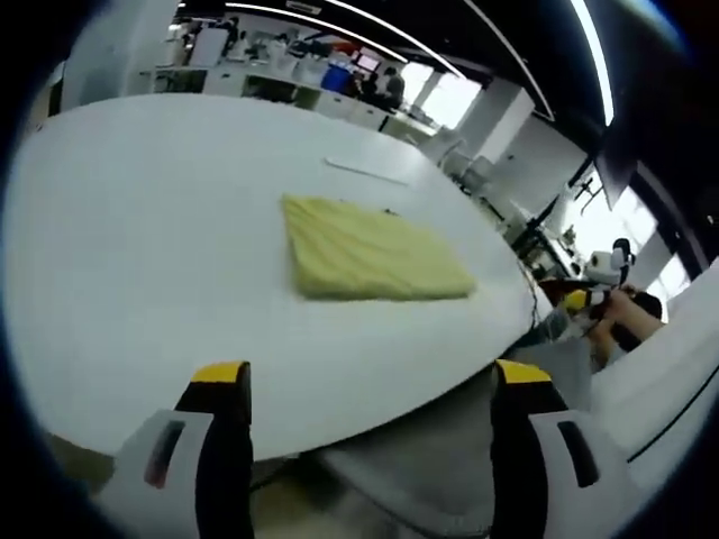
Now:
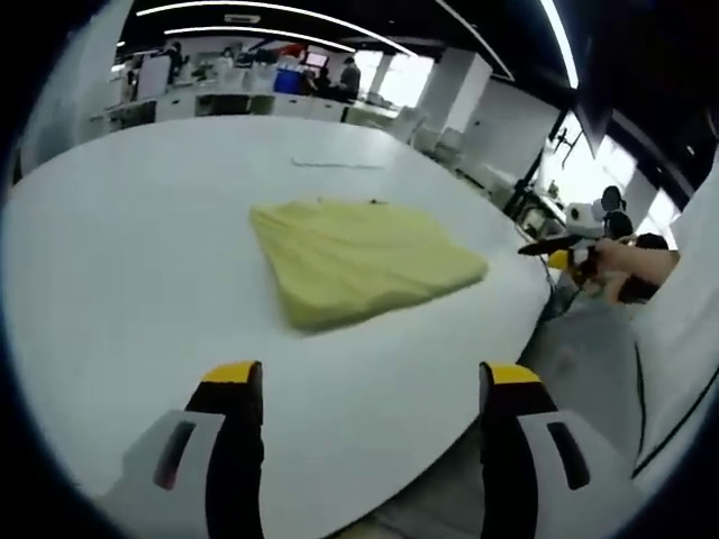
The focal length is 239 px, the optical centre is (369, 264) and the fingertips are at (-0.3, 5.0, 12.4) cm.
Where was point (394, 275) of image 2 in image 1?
[393, 276]
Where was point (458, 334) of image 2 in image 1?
[434, 334]
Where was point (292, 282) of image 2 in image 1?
[307, 261]
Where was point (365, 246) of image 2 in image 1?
[373, 247]
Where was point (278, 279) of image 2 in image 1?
[296, 256]
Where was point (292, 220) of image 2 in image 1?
[317, 213]
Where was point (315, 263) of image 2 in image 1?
[329, 251]
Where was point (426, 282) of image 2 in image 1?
[418, 287]
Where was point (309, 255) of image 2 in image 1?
[325, 244]
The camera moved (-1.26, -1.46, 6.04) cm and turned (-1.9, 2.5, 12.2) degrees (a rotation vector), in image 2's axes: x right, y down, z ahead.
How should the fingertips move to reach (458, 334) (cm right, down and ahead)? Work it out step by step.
In image 1: (434, 334)
Lens distortion: too large to triangulate
Depth by eye ≈ 28.5 cm
Right of the camera ≈ 11.6 cm
Down from the camera ≈ 9.1 cm
Offset = (right, down, depth) − fingertips = (11.6, 9.1, 28.5) − (-0.3, 5.0, 12.4) = (11.9, 4.1, 16.1) cm
Would the fingertips close on that exact spot? no
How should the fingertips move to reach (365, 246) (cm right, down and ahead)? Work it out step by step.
In image 1: (373, 247)
Lens distortion: small
With the camera's turn undone = (373, 247) rotated by (1.9, -2.5, -12.2) degrees = (358, 240)
Shift in x = 358 − 365 = -7 px, too small to triangulate
Depth by eye ≈ 33.6 cm
Right of the camera = (x − centre x) × depth ÷ focal length = (365 − 369) × 33.6 ÷ 239 = -0.6 cm
Down from the camera = (y − centre y) × depth ÷ focal length = (246 − 264) × 33.6 ÷ 239 = -2.5 cm
Offset = (right, down, depth) − fingertips = (-0.6, -2.5, 33.6) − (-0.3, 5.0, 12.4) = (-0.3, -7.5, 21.2) cm
Would the fingertips close on that exact spot? no
